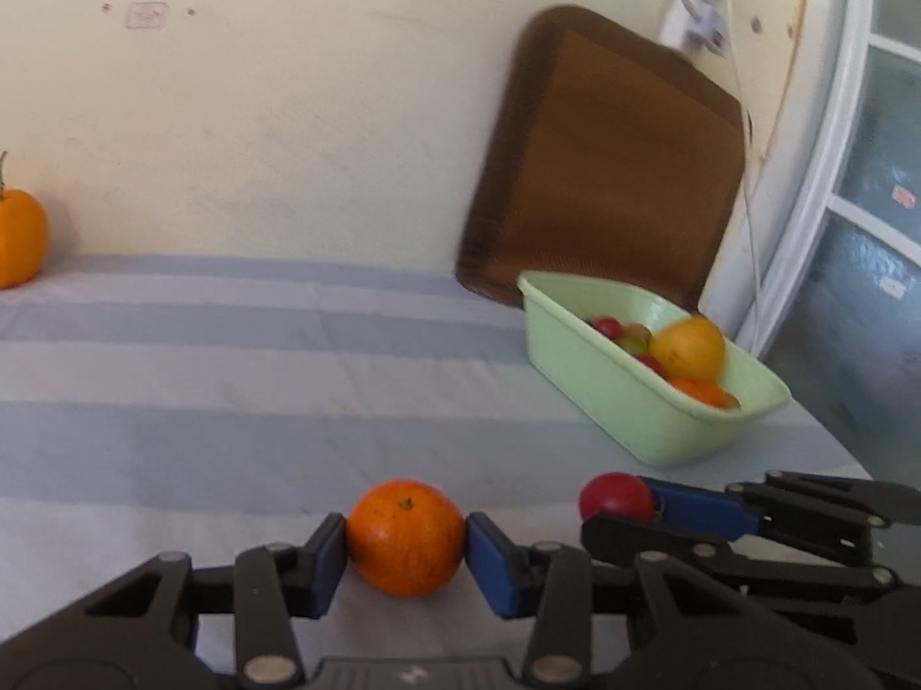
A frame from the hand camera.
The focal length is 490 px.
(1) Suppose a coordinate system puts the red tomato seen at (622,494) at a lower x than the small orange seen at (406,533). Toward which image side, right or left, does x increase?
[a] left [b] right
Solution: a
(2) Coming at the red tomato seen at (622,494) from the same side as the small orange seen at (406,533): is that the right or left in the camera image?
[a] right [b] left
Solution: b
